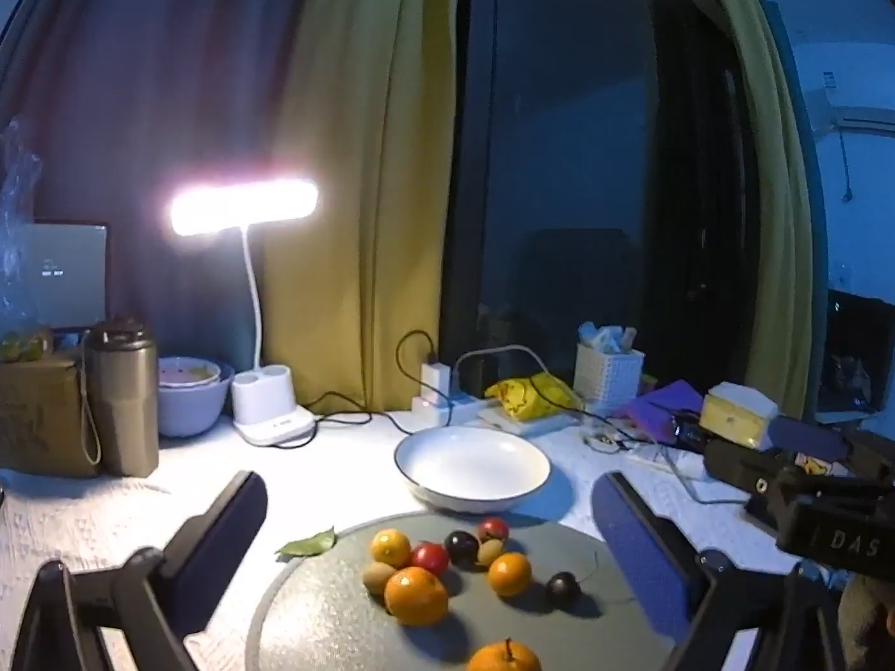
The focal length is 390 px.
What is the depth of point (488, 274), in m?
0.714
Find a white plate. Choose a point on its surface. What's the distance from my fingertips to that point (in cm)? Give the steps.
Where the fingertips would meet: pixel (425, 467), depth ~ 13.1 cm
White plate: pixel (455, 467), depth ~ 45.8 cm
Ahead = object depth - fingertip depth = 45.8 - 13.1 = 32.7 cm
Right of the fingertips ~ 3.5 cm
Down from the fingertips ~ 8.8 cm
Total distance = sqrt(ahead**2 + right**2 + down**2) = sqrt(32.7**2 + 3.5**2 + 8.8**2) = 34.0 cm
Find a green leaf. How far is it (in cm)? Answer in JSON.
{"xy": [320, 543], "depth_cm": 30.5}
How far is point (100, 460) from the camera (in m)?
0.305
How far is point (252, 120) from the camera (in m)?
0.441
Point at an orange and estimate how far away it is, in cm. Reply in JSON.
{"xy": [416, 597], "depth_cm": 21.9}
